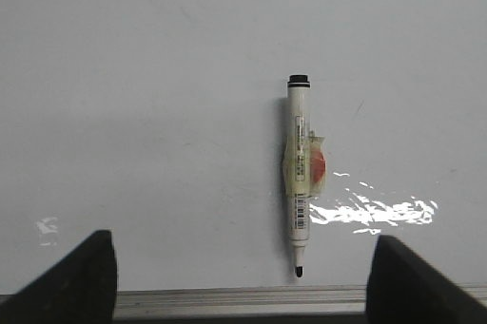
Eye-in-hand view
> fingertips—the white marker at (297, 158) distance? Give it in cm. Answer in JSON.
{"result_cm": 20.1}
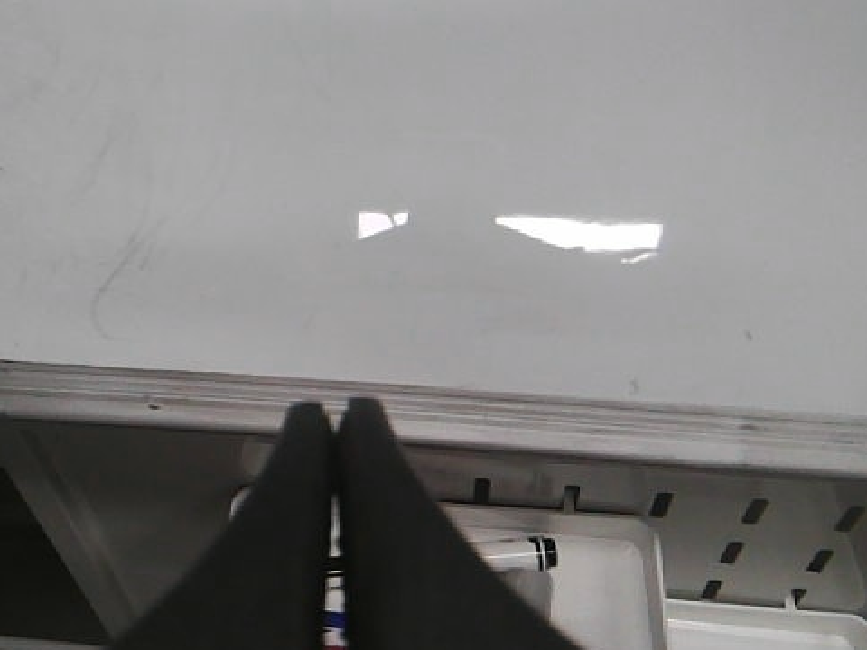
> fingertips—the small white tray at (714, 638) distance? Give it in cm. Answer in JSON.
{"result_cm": 42.2}
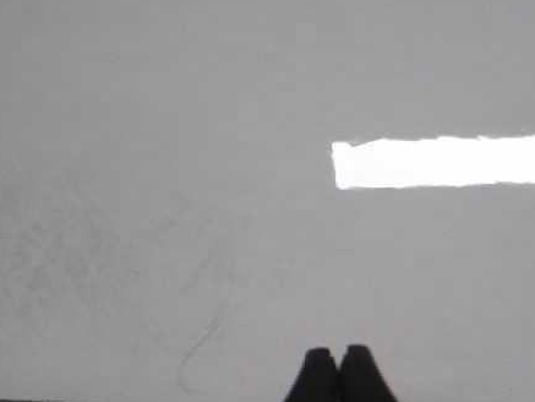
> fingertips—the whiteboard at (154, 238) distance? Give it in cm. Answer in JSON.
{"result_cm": 23.1}
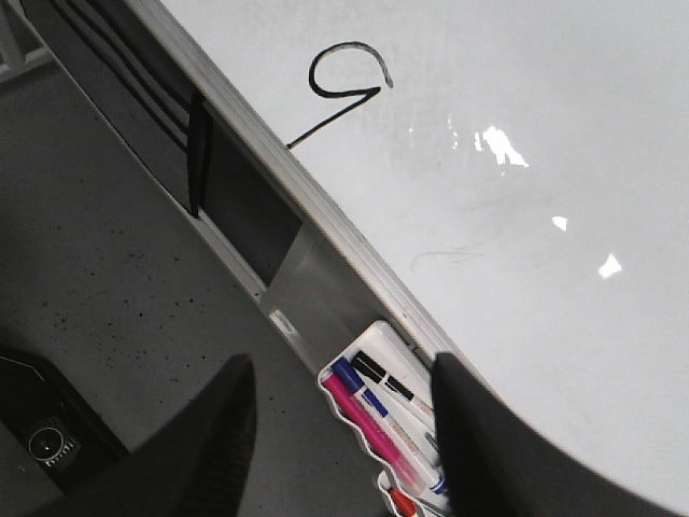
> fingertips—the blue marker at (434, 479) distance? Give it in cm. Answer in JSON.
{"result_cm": 38.6}
